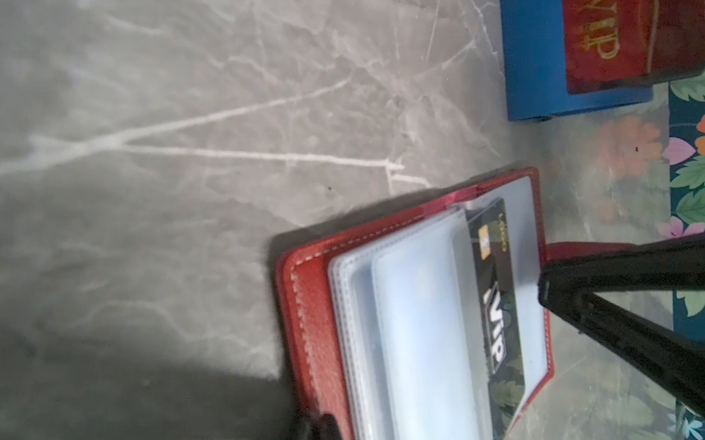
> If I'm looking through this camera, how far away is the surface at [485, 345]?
Around 14.1 centimeters.
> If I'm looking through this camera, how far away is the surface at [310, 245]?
Around 9.2 centimeters.
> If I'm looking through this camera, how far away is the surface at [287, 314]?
Around 8.7 centimeters.
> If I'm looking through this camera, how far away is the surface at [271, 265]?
Around 8.6 centimeters.
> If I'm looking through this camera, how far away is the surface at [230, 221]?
Around 7.9 centimeters.
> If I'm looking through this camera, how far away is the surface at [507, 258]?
Around 15.8 centimeters.
